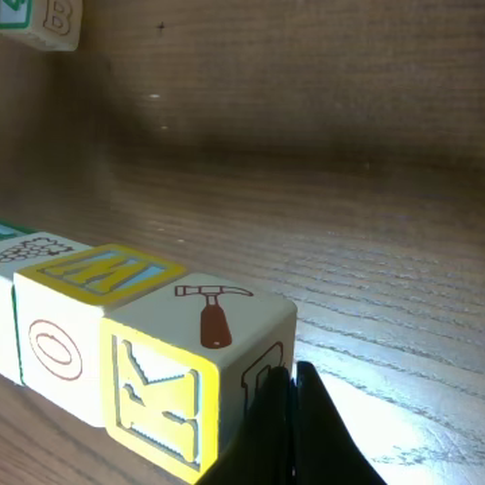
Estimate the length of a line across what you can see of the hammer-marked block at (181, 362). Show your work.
True size ≈ 4.4 cm
Edges: (118, 440), (244, 286)
Apparent size = √((244 − 118)² + (440 − 286)²) = 199 px
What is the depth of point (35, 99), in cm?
25.8
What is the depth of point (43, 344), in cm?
10.4
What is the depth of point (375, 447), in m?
0.183
